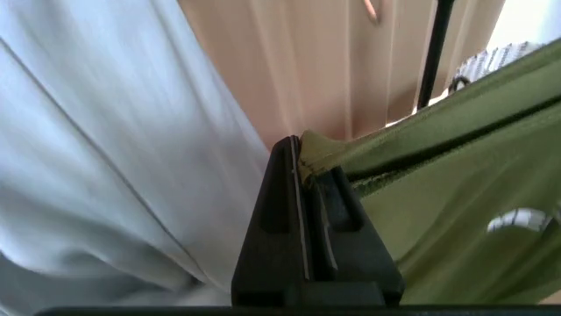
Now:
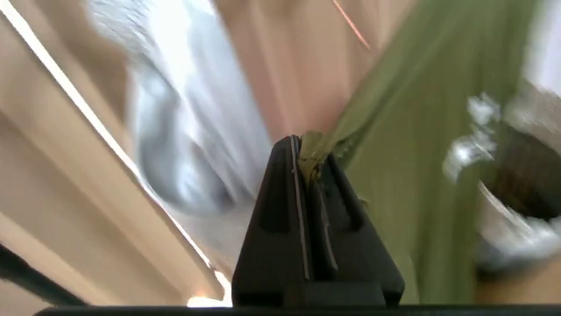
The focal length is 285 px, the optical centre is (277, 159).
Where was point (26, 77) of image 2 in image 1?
out of view
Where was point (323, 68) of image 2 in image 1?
[318, 20]
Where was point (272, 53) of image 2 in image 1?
[255, 0]
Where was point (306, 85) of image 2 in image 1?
[297, 42]
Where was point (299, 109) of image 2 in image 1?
[289, 71]
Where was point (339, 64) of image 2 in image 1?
[338, 16]
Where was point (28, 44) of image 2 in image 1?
out of view
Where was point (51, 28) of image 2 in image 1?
out of view
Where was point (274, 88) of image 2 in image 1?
[259, 45]
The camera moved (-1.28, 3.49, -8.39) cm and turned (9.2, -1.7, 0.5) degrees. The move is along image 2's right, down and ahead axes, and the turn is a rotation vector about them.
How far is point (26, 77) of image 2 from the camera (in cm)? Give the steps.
Match in image 1: out of view, so can't triangulate
Estimated depth ≈ 39.8 cm
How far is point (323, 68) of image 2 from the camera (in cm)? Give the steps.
Match in image 1: (318, 20)
Lens distortion: small
Corrected for the turn = (318, 20) rotated by (-9.2, 1.7, -0.5) degrees = (323, 72)
Shift in y = 72 - 68 = 4 px, too small to triangulate
Estimated depth ≈ 67.5 cm
